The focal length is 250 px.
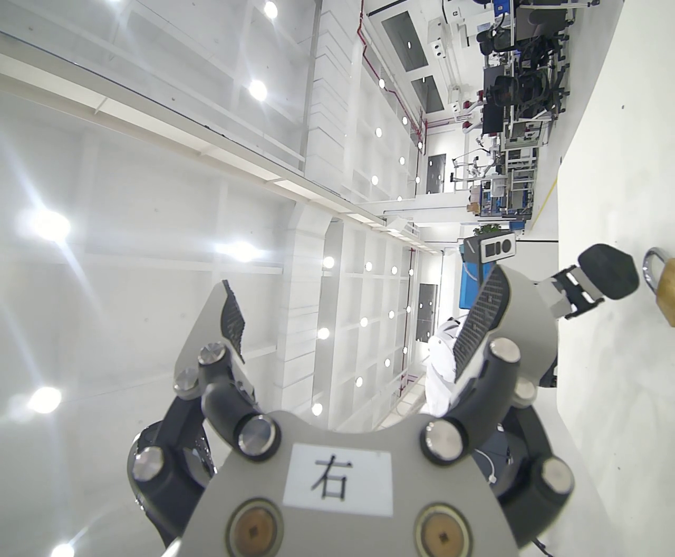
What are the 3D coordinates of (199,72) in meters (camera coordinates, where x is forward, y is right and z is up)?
(2.531, -1.545, 2.052)

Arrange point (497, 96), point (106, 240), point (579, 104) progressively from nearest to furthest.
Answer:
point (106, 240)
point (579, 104)
point (497, 96)

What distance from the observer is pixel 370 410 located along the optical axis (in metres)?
5.790

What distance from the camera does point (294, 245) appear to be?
12.059 ft

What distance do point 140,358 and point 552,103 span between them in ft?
19.638

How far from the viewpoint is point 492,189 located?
5.494m

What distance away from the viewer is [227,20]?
2675mm

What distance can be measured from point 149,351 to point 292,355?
189.2 cm

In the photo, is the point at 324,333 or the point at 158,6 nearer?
the point at 158,6

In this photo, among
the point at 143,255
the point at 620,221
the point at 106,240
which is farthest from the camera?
the point at 143,255

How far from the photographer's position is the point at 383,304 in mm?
5885

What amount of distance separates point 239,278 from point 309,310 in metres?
1.243

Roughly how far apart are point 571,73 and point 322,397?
20.187ft

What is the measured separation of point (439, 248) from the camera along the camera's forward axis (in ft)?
21.109

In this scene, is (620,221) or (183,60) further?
(183,60)

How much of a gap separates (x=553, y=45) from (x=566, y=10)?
2.911ft

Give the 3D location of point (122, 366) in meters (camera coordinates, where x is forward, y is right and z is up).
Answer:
(2.167, -2.058, -0.948)

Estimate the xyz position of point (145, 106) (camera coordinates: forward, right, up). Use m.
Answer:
(1.800, -1.530, 1.219)

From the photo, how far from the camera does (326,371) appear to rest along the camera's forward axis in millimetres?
4632

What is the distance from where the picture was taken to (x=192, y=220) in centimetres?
261.9

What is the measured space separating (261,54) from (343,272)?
11.490ft

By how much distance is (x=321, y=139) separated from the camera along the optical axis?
12.533ft

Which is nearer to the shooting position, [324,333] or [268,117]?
[268,117]
